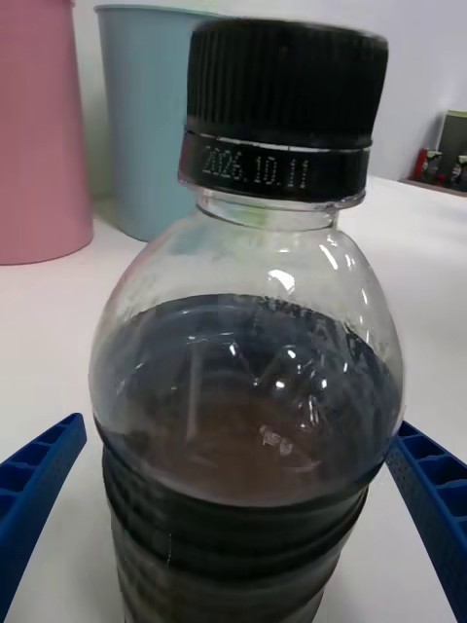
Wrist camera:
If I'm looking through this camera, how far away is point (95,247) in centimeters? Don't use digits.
forty-three centimetres

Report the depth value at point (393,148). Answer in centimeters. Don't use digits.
one hundred twenty-four centimetres

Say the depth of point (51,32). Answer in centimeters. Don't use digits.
thirty-one centimetres

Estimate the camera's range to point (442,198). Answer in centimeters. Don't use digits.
seventy-four centimetres

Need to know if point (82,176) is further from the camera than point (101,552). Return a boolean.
true

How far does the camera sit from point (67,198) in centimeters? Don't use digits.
thirty-eight centimetres

